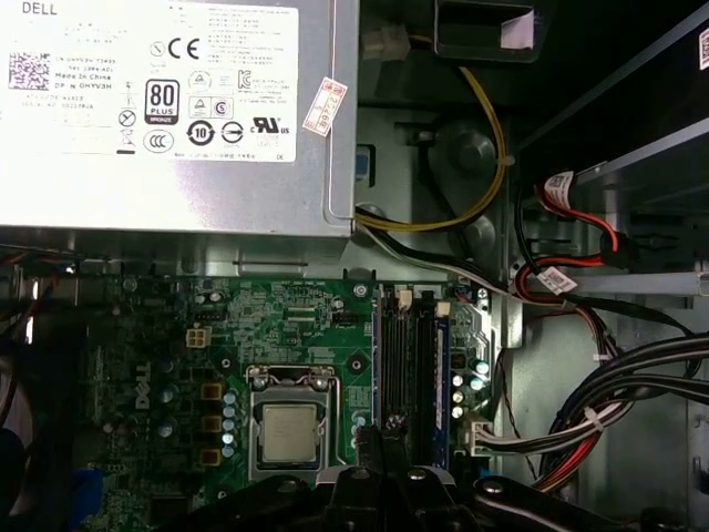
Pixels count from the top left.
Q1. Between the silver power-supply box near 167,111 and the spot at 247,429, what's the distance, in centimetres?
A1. About 18.8 cm.

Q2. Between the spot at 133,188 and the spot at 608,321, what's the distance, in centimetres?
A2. About 23.5 cm.

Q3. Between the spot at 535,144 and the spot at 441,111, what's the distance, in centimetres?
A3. About 6.1 cm.

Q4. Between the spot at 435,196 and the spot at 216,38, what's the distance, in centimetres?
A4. About 18.1 cm.

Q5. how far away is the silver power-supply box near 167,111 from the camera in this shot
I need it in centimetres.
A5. About 11.4 cm.

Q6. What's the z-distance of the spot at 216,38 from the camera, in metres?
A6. About 0.116 m.

